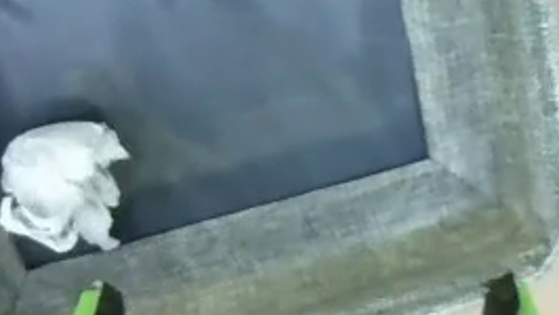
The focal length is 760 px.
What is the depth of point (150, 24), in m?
0.33
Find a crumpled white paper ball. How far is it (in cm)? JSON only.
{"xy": [59, 187], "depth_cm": 31.8}
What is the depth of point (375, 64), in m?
0.34
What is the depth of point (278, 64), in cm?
33.6
